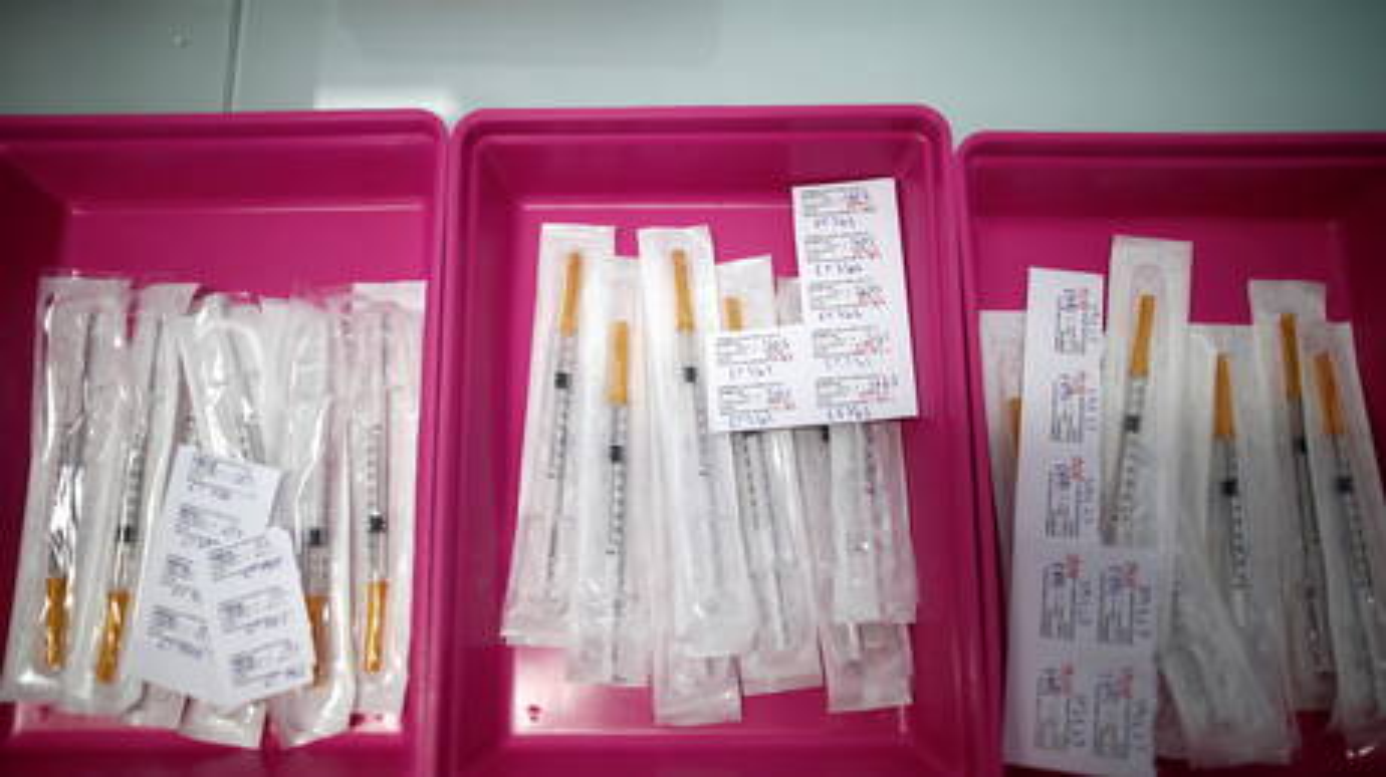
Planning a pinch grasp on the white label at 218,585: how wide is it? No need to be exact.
63 mm

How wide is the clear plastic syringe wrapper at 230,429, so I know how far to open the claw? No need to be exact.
34 mm

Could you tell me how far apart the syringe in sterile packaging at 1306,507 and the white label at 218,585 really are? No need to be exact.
449 mm

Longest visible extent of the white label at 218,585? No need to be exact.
97 mm

